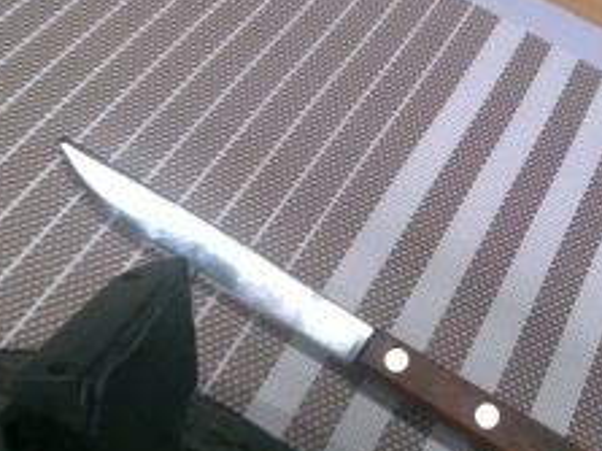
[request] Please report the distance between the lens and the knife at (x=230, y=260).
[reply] 16.8 centimeters
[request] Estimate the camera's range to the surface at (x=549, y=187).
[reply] 19.2 centimeters
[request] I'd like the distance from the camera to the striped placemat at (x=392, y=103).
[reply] 20.3 centimeters
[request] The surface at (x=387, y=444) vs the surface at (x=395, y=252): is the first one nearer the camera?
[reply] yes
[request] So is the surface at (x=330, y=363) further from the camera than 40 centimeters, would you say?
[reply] no
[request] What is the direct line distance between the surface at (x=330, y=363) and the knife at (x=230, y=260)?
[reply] 4.0 centimeters
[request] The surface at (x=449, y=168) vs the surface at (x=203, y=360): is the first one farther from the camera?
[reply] yes
